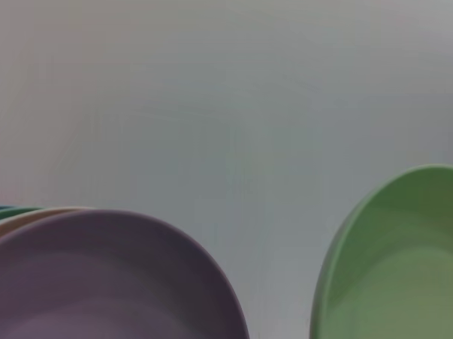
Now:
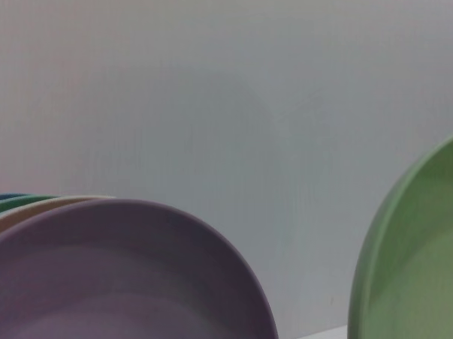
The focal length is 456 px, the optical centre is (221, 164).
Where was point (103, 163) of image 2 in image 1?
[92, 180]
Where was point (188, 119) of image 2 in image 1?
[175, 142]
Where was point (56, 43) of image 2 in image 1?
[54, 68]
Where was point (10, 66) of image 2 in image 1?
[9, 87]
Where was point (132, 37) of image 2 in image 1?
[125, 65]
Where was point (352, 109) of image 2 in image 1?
[327, 139]
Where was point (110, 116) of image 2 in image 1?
[101, 137]
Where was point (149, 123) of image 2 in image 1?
[137, 145]
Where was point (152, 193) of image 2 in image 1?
[138, 210]
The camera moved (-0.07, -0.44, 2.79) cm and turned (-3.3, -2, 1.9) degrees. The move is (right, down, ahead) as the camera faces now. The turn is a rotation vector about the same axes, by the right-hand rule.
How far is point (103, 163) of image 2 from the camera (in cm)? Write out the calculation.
Same point in image 1: (92, 180)
Lens distortion: small
Without the rotation = (92, 180) rotated by (3.3, 2, -1.9) degrees = (109, 158)
Disparity in x = 109 - 103 = 6 px, too small to triangulate
Estimated depth ~ 38.7 cm
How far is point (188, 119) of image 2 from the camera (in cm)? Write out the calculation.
Same point in image 1: (175, 142)
Lens distortion: small
Without the rotation = (175, 142) rotated by (3.3, 2, -1.9) degrees = (190, 117)
Disparity in x = 190 - 188 = 2 px, too small to triangulate
Estimated depth ~ 40.9 cm
